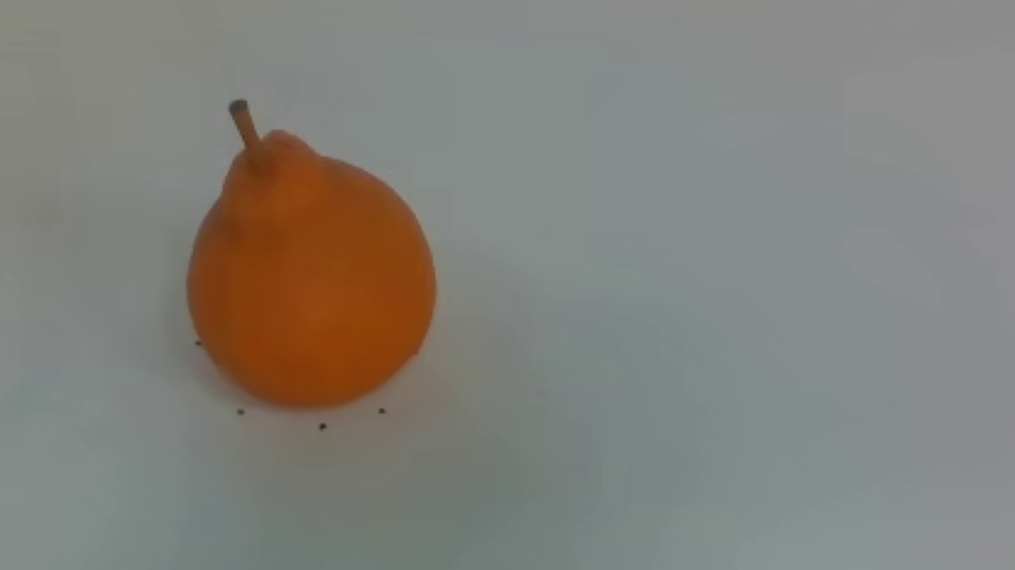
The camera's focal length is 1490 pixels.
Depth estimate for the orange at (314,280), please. ~44.0 centimetres
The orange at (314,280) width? ~7.6 centimetres
